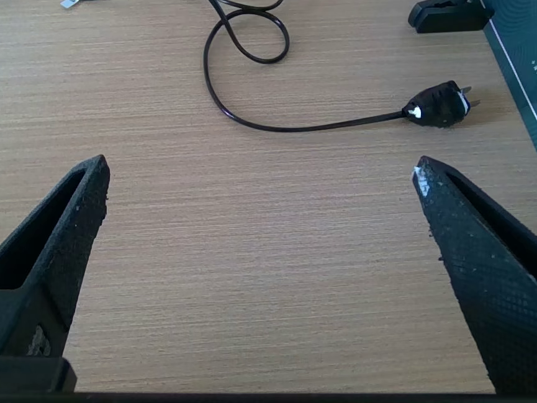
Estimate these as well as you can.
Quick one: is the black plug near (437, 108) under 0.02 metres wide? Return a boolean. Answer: false
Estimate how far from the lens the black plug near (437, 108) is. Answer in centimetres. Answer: About 28.3 centimetres.
